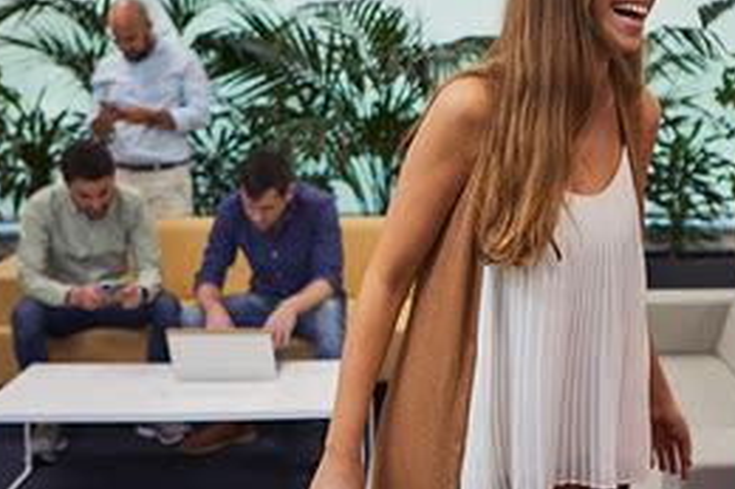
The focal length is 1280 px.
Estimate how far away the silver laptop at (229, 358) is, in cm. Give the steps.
Endpoints: (169, 355), (277, 355)
Physical size ≈ 35.2 cm
Size in pixels = 277 − 169 = 108 px
Depth = focal length × physical size ÷ size in pixels = 1280 × 35.2 ÷ 108 = 417.2 cm
